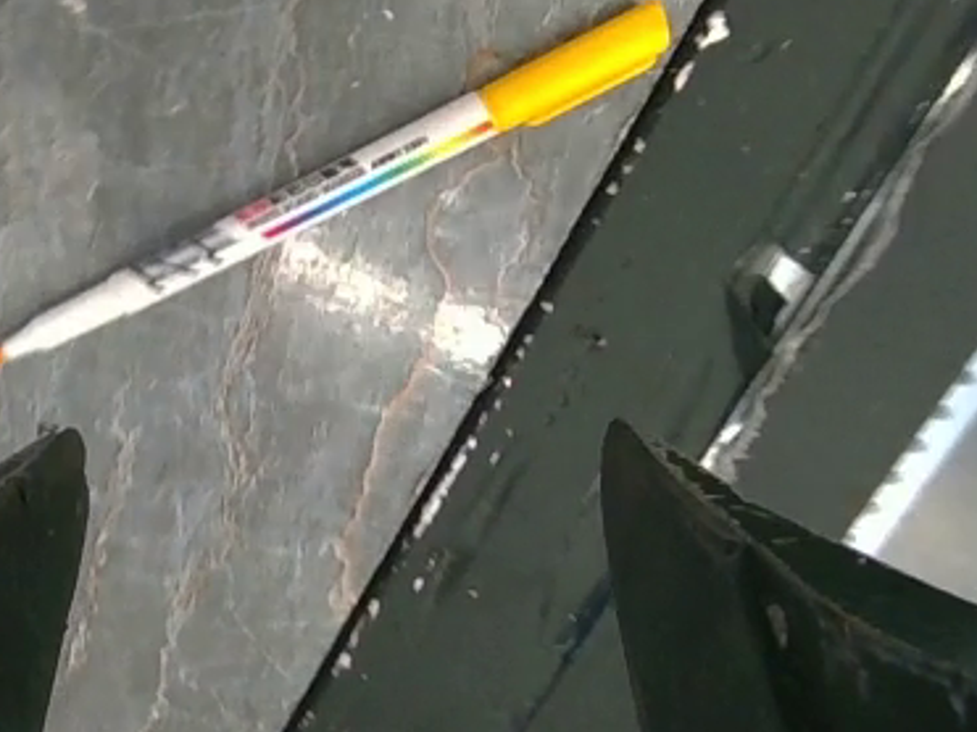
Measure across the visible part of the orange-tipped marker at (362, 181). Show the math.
Actual span ≈ 16.9 cm
Edge pixels: (11, 363), (669, 24)
Span in pixels = √((669 − 11)² + (363 − 24)²) = 740 px
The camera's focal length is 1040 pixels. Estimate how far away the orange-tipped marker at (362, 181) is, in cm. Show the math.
Distance from the camera = focal length × actual span / span in pixels = 1040 × 16.9 / 740 = 23.8 cm
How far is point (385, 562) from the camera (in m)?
0.279
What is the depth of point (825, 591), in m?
0.086
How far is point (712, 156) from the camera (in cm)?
24.6
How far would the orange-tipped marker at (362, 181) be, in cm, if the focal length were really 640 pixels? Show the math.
Distance from the camera = focal length × actual span / span in pixels = 640 × 16.9 / 740 = 14.6 cm
